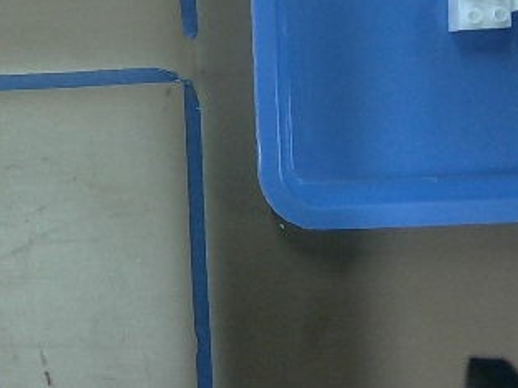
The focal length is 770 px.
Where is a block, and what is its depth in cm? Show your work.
Pixel: (480, 2)
Edge pixels: (449, 4), (510, 1)
Apparent span = √((510 - 449)² + (4 - 1)²) = 61 px
Physical span ≈ 3.6 cm
Distance = focal length · physical span / apparent span = 770 · 3.6 / 61 = 45.4 cm
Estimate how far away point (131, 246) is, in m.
0.503
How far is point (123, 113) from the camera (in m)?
0.500
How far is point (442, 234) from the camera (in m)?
0.498
